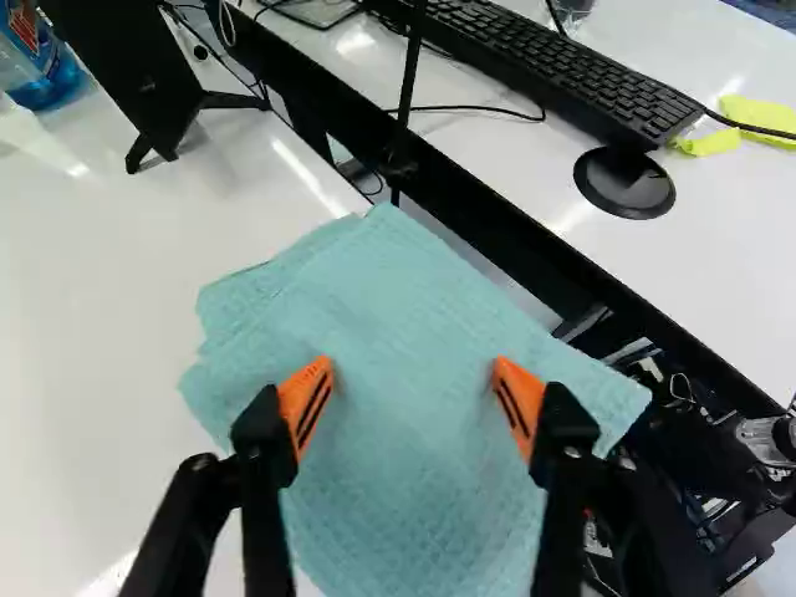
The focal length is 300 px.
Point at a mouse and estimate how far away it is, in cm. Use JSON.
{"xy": [620, 179], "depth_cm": 26.7}
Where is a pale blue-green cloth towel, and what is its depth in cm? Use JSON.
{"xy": [413, 500], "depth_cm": 15.4}
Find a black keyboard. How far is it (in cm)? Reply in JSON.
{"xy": [610, 100], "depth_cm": 27.7}
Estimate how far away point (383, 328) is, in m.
0.186
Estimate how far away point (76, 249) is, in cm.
24.7
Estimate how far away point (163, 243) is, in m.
0.249
